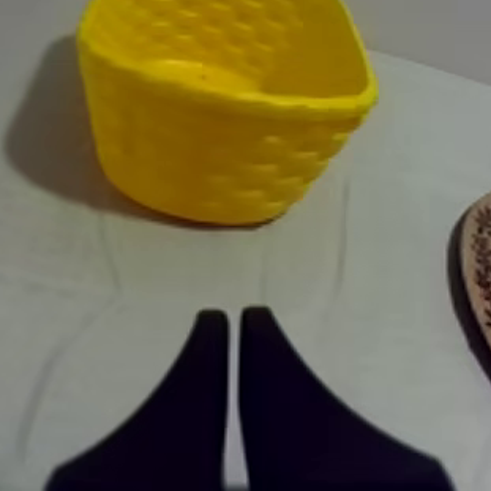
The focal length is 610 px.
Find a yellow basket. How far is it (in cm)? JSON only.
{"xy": [188, 133], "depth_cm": 34.3}
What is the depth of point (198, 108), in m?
0.33
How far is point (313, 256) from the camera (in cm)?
41.8
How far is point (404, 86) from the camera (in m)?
0.66
